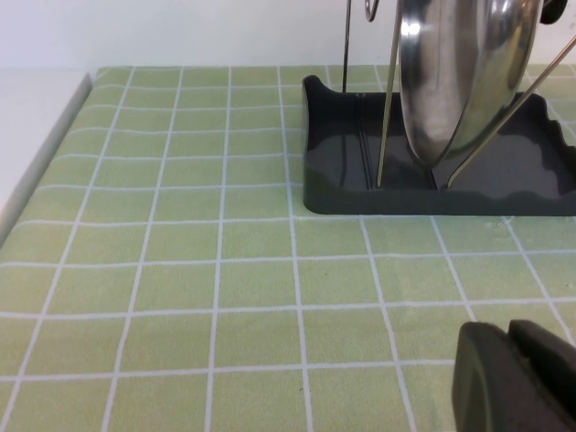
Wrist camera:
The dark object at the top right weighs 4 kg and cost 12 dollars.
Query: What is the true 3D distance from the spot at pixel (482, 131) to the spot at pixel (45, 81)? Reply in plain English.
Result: Measured point to point, the spot at pixel (482, 131) and the spot at pixel (45, 81) are 458 mm apart.
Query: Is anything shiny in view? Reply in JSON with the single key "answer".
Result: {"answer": "yes"}
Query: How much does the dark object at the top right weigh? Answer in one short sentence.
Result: It weighs 4 kg.
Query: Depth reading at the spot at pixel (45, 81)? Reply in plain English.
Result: The z-distance from the camera to the spot at pixel (45, 81) is 586 mm.
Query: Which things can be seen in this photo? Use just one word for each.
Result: Tray, pan, rods, tiles, gripper
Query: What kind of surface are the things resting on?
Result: They are resting on a green tiled surface with pale grout lines.
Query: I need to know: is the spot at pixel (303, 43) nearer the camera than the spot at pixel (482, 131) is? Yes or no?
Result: No
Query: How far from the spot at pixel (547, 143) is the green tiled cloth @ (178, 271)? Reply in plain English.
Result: From the green tiled cloth @ (178, 271) to the spot at pixel (547, 143) it is 328 mm.
